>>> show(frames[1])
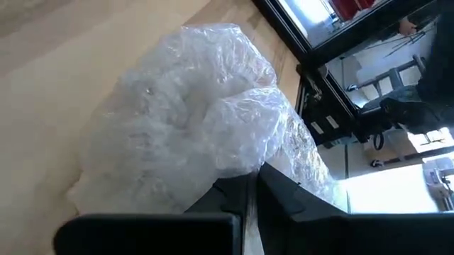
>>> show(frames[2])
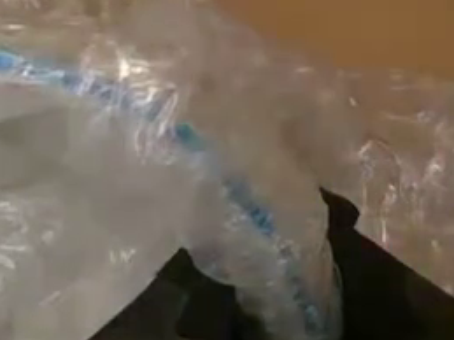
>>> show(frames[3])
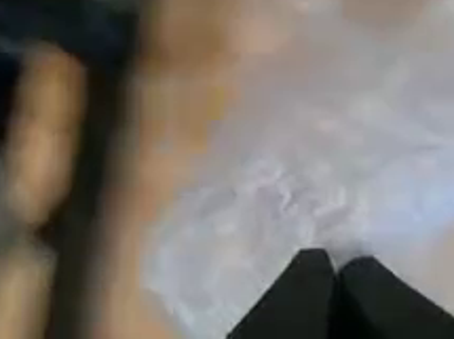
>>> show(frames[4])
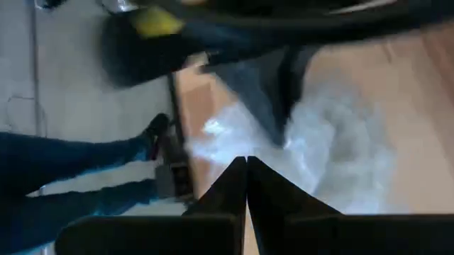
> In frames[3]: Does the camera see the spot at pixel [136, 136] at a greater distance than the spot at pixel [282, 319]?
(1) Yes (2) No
1
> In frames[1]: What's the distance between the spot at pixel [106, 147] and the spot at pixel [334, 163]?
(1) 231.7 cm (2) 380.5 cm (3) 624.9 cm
1
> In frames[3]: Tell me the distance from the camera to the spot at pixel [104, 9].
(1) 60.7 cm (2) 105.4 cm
1
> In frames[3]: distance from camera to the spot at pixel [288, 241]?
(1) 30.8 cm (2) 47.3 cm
2
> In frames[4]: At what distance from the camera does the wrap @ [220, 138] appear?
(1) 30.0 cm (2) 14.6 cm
1
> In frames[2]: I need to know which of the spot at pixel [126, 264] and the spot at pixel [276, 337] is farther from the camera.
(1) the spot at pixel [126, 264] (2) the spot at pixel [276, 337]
1
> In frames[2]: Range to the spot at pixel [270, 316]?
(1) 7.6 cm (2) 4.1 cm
1
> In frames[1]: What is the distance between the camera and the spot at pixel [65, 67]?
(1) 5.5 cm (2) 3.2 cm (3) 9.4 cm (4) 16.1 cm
4
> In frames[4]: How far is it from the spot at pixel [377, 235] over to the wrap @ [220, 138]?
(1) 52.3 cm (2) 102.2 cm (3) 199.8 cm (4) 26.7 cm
4
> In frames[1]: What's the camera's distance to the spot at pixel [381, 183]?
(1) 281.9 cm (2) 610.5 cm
1
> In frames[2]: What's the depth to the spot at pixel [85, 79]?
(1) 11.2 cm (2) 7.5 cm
2
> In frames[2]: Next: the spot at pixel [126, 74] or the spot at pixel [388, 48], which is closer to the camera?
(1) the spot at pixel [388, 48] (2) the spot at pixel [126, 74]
2
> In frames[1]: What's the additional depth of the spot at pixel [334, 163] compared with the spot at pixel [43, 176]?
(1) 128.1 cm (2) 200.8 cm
2
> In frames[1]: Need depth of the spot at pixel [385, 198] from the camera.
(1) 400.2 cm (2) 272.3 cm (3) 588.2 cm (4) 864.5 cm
2
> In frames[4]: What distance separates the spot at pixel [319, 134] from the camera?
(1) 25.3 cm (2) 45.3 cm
1
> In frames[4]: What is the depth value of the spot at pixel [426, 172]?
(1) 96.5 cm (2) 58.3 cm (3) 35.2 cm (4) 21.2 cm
4
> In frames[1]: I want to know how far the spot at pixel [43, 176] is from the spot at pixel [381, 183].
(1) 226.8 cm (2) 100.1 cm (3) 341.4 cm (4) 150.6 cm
3
